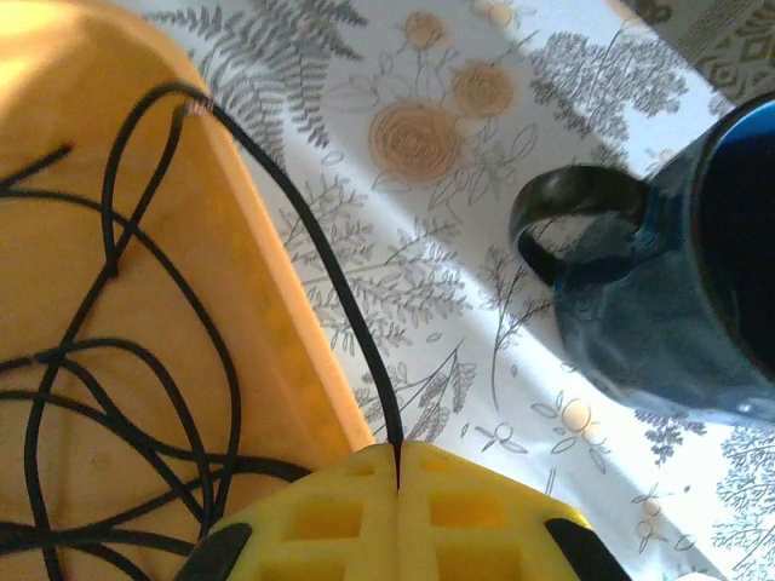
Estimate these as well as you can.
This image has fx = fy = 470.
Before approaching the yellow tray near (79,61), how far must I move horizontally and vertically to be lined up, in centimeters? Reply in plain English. Aiming the tool tip at the yellow tray without moving forward requires 9.6 cm to the left and 7.5 cm up.
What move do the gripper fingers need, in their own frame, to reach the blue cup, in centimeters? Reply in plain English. Seen from the gripper's frame, the fingertips reach the blue cup by moving 6.8 cm to the right, 2.2 cm up and 3.8 cm forward.
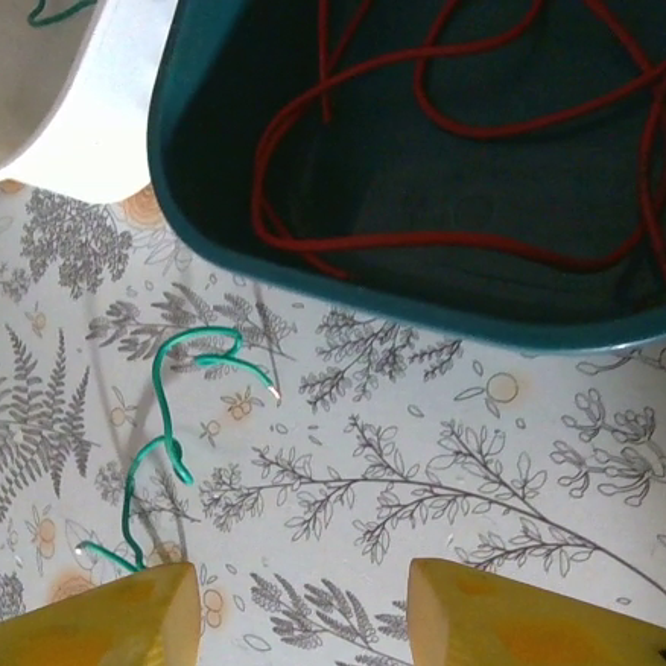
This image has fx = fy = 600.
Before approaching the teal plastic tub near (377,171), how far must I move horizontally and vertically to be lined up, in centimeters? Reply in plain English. Aiming the tool tip at the teal plastic tub without moving forward requires 2.7 cm to the right and 4.6 cm up.
